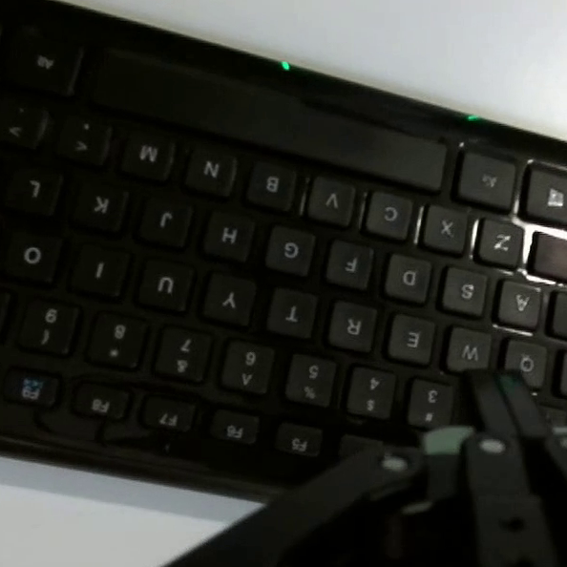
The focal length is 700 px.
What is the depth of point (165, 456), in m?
0.202
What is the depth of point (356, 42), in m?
0.247
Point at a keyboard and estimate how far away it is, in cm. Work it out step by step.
Pixel: (139, 256)
Edge pixels: (153, 479), (225, 49)
Span in pixels = √((225 - 153)² + (479 - 49)²) = 436 px
Actual span ≈ 13.6 cm
Distance from the camera = focal length × actual span / span in pixels = 700 × 13.6 / 436 = 21.8 cm
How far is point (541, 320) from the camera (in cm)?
22.8
